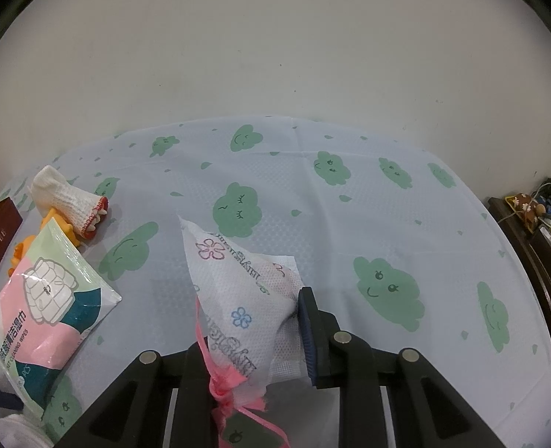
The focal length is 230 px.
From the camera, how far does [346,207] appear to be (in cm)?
16.4

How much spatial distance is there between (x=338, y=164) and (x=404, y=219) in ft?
0.282

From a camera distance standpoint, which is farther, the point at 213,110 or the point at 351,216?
the point at 213,110

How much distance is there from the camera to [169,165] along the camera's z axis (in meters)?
0.211

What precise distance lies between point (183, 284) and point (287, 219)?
8.0 centimetres

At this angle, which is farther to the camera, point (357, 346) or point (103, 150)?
point (103, 150)

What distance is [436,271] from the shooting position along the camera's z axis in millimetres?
118

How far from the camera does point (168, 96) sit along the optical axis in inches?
11.19

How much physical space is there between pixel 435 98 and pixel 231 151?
1.142ft

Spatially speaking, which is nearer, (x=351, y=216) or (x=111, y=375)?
(x=111, y=375)

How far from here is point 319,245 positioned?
137 mm

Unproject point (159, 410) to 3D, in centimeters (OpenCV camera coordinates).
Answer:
(-3.7, 5.8, 4.6)

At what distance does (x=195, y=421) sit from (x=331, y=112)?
367 mm

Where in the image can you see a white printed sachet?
(241, 289)

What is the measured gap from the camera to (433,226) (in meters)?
0.148

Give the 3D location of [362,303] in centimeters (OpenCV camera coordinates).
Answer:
(4.5, 4.1, 10.7)

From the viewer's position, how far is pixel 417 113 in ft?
0.969

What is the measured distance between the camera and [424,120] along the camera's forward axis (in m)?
0.300
